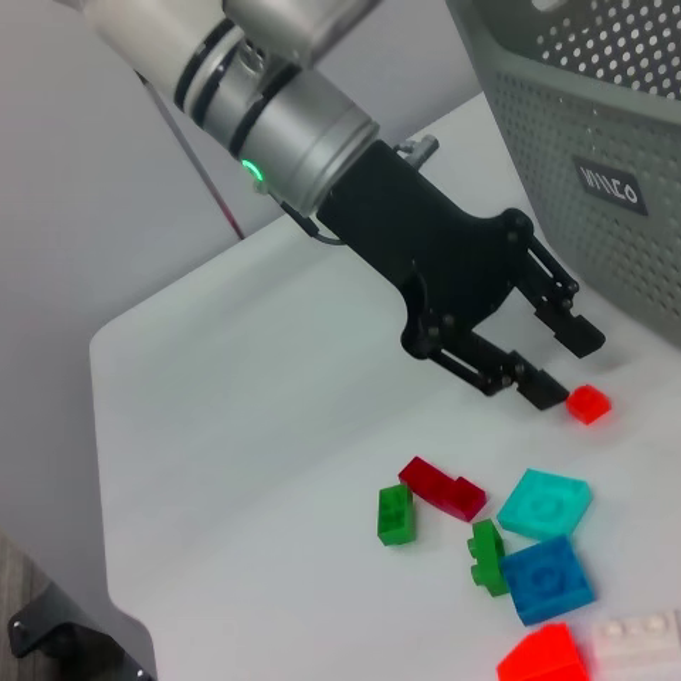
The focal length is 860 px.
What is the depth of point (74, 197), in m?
0.80
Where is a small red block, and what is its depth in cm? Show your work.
Position in the image: (588, 403)
Edges: (573, 390), (600, 417)
Size in the image = √((600 - 573)² + (417 - 390)²) = 38 px
True size ≈ 1.9 cm
Distance from the camera = focal length × true size / size in the image = 860 × 1.9 / 38 = 43.0 cm
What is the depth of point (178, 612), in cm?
47.8
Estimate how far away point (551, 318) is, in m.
0.44
